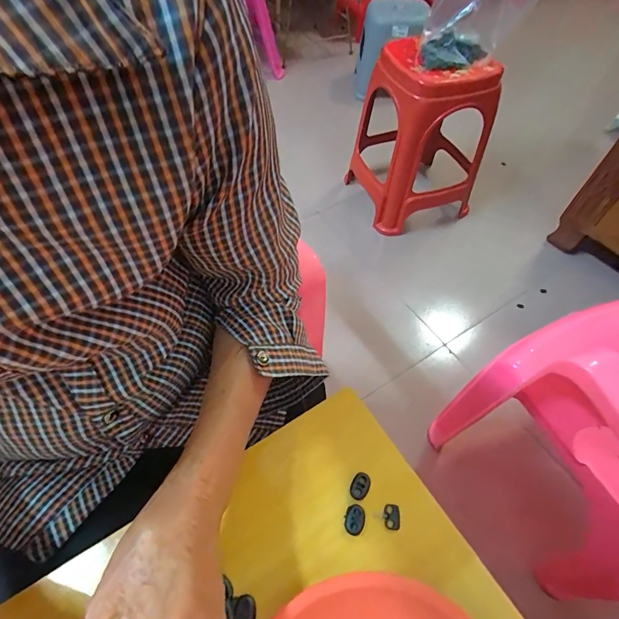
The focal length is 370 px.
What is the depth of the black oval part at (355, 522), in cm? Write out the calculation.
Endpoints: (356, 504), (353, 536)
Real span ≈ 2.6 cm
Apparent span = √((356 − 353)² + (536 − 504)²) = 32 px
Depth = focal length × real span ÷ apparent span = 370 × 2.6 ÷ 32 = 30.1 cm
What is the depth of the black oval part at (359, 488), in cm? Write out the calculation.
Endpoints: (360, 472), (359, 500)
Real span ≈ 2.4 cm
Apparent span = √((360 − 359)² + (500 − 472)²) = 28 px
Depth = focal length × real span ÷ apparent span = 370 × 2.4 ÷ 28 = 31.7 cm
